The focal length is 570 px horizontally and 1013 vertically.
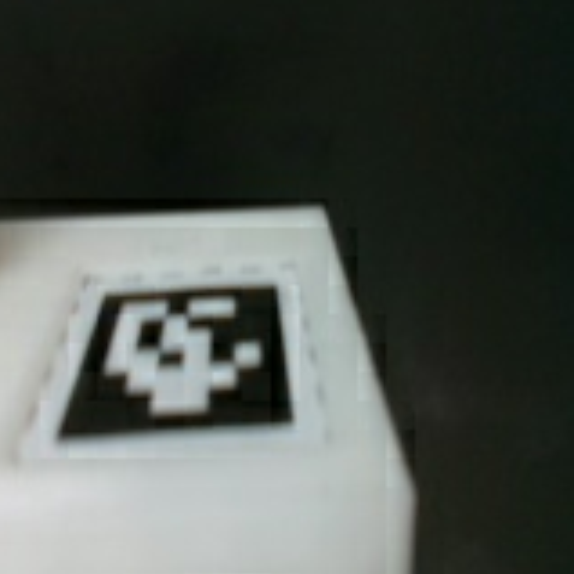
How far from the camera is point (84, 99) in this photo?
12.4 cm

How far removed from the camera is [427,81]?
129 millimetres

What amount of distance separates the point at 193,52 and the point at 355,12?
3.6 cm

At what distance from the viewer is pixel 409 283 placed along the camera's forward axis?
13.9 cm

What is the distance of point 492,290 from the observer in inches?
5.55

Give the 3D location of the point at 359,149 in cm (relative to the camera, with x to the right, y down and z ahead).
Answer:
(1.6, -1.8, 13.1)

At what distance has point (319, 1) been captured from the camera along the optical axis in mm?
124

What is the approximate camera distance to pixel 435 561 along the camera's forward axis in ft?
0.510

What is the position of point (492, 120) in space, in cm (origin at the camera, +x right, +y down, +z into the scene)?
(4.6, -2.1, 13.3)

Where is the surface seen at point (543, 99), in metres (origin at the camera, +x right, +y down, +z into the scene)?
(0.057, -0.024, 0.132)

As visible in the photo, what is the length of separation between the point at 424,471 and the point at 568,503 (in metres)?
0.039

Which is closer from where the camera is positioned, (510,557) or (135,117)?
(135,117)

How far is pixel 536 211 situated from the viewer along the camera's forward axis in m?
0.138

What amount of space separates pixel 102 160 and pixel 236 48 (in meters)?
0.034

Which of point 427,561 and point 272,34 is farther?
point 427,561

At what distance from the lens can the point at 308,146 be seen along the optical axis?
0.130m

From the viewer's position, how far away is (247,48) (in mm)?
125

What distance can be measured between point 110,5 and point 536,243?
102mm

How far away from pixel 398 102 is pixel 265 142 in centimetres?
3.0

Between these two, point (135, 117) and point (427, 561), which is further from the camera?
point (427, 561)

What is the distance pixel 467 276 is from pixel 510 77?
0.027m
